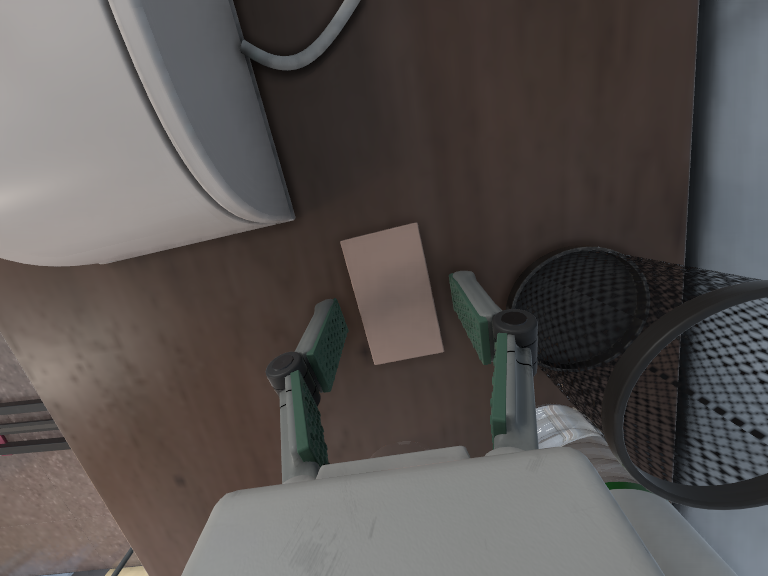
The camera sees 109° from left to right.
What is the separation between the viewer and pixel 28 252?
0.126 meters

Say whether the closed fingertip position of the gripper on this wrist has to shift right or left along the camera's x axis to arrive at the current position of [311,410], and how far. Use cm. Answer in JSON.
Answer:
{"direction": "left", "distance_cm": 3.4}

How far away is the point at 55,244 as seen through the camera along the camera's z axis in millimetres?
124

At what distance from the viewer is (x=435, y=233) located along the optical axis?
0.173 metres

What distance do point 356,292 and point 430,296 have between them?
0.049 metres

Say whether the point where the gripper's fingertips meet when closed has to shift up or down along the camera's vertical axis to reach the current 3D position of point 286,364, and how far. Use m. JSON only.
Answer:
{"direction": "down", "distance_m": 0.018}

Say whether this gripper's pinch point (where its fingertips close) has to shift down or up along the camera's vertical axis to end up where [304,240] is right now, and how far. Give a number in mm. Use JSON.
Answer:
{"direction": "up", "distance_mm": 44}

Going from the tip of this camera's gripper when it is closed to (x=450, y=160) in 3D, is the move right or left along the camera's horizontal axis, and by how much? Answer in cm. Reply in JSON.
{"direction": "right", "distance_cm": 3.2}

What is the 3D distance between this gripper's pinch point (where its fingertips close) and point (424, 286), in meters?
0.032

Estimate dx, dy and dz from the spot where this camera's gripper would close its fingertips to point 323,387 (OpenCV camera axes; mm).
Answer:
(-35, 33, -28)

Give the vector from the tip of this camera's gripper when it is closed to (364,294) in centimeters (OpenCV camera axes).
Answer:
(-2.0, -0.9, 2.5)

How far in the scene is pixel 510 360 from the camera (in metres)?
0.091

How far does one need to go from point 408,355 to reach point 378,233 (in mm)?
86

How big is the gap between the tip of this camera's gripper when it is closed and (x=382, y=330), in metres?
0.036

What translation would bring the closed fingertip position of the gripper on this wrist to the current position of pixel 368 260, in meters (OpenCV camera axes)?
(-0.017, -0.031, 0.019)

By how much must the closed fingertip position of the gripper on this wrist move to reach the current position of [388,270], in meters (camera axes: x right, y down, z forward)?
(-0.004, -0.025, 0.020)

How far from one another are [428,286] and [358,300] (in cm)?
4.7

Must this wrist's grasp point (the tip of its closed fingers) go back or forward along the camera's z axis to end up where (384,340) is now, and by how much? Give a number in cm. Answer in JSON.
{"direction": "forward", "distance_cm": 3.3}

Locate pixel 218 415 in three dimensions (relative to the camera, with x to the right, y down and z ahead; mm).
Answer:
(-131, 101, 219)

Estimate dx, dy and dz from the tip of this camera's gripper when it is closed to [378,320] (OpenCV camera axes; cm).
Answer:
(-1.1, 0.8, 2.9)
